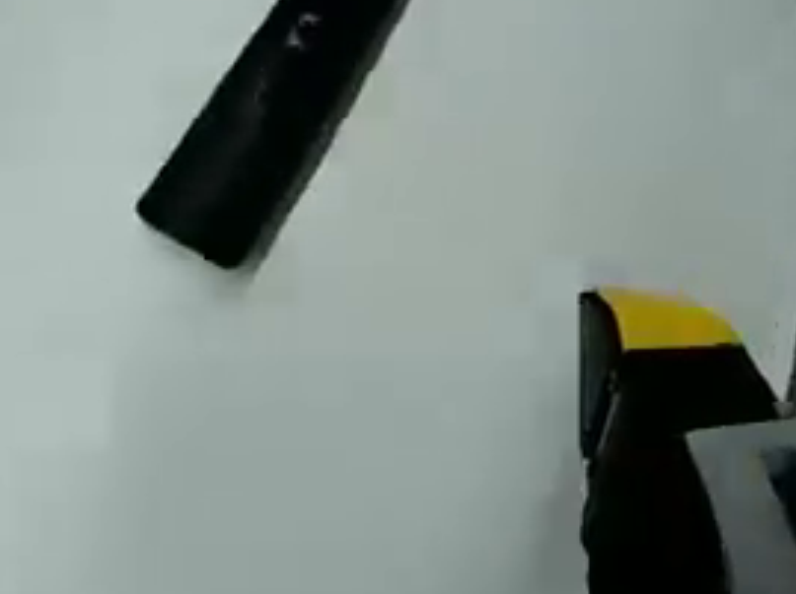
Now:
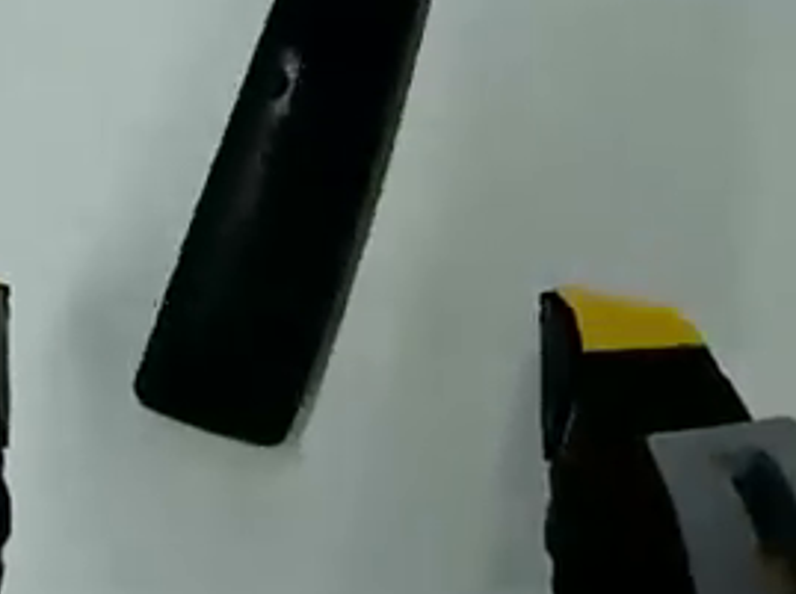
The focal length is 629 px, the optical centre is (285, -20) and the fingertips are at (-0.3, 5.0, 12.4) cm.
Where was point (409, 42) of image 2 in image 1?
[390, 18]
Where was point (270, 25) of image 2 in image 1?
out of view
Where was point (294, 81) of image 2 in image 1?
[309, 25]
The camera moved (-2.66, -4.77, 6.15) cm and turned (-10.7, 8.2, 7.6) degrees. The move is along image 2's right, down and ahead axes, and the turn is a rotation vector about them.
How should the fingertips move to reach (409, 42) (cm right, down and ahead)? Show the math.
In image 1: (390, 18)
Lens distortion: small
With the camera's turn undone = (390, 18) rotated by (10.7, -8.2, -7.6) degrees = (296, -108)
Shift in y = -108 - 42 = -150 px
Pixels from centre = -108 - (-20) = -88 px
Depth = (focal length * move down - pixels from centre * move ahead) / shift = (629 * (-4.77) - (-88) * 6.15) / (-150) = (-3000.33 - (-541.2)) / (-150) = -2459.13 / (-150) = 16.4 cm
Right of the camera = (x - centre x) * depth / focal length = (409 - 285) * 16.4 / 629 = 3.2 cm
Down from the camera = (y - centre y) * depth / focal length = (42 - (-20)) * 16.4 / 629 = 1.6 cm
Offset = (right, down, depth) - fingertips = (3.2, 1.6, 16.4) - (-0.3, 5.0, 12.4) = (3.5, -3.4, 4.0) cm
If I closed now, would that point be between the fingertips? no
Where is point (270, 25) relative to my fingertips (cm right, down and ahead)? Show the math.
In image 1: out of view, so can't triangulate
Depth by eye ~ 17.1 cm
Right of the camera = (x - centre x) * depth / focal length = (270 - 285) * 17.1 / 629 = -0.4 cm
Down from the camera = (y - centre y) * depth / focal length = (25 - (-20)) * 17.1 / 629 = 1.2 cm
Offset = (right, down, depth) - fingertips = (-0.4, 1.2, 17.1) - (-0.3, 5.0, 12.4) = (-0.1, -3.8, 4.7) cm
If I closed now, would that point be between the fingertips? no
